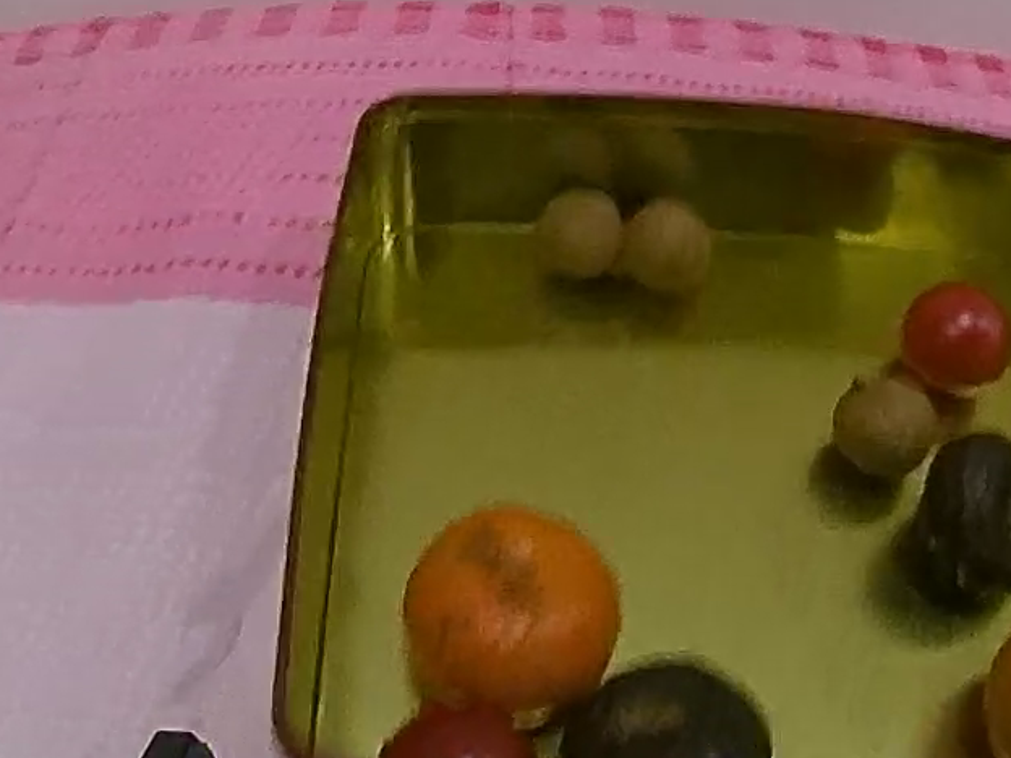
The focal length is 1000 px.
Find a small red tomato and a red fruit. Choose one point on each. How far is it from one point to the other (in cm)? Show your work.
Small red tomato: pixel (953, 327), depth ≈ 22.9 cm
Red fruit: pixel (459, 744), depth ≈ 17.2 cm
Difference across the image ≈ 15.2 cm
Depth difference = 22.9 - 17.2 = 5.7 cm
Straight-line distance = √(difference across the image² + depth difference²) = √(15.2² + 5.7²) = 16.2 cm
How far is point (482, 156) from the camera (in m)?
0.25
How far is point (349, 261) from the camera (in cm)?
22.5
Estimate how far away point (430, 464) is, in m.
0.24
